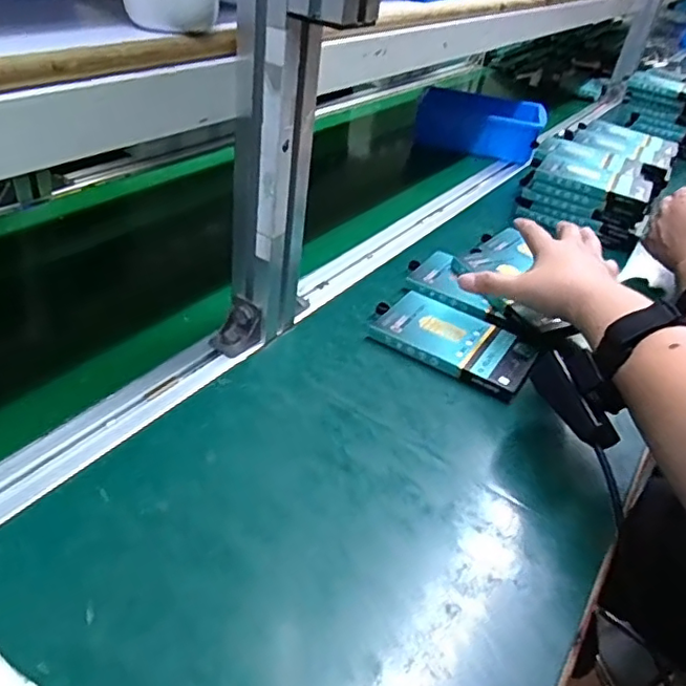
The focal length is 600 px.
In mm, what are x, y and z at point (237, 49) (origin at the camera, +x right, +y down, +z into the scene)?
(-69, -192, 390)

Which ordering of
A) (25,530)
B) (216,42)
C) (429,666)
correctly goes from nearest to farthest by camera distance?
(429,666) → (25,530) → (216,42)

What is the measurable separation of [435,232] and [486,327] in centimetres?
20.9

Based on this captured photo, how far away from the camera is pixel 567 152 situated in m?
0.81

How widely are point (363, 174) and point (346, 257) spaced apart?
0.70m

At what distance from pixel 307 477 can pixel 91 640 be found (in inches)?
6.22

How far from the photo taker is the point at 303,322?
0.55 m

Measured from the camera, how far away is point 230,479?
1.295ft

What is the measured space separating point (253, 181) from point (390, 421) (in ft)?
0.68

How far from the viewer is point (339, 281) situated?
611mm

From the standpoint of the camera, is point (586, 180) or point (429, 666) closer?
point (429, 666)

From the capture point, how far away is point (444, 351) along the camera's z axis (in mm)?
514

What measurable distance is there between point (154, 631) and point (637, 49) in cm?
142.6

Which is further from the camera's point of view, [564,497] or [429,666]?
[564,497]

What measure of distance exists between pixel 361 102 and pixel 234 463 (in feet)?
3.20

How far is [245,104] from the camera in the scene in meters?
0.41

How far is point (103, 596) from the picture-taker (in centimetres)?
32.1

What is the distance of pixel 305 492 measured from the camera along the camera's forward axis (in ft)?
1.30

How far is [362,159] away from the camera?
130.3 cm

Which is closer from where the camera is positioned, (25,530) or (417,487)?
(25,530)

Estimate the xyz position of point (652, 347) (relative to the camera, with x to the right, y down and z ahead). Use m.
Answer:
(0.192, 0.003, 0.369)

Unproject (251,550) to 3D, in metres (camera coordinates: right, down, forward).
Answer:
(-0.054, 0.123, 0.354)

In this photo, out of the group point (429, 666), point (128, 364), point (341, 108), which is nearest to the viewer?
point (429, 666)
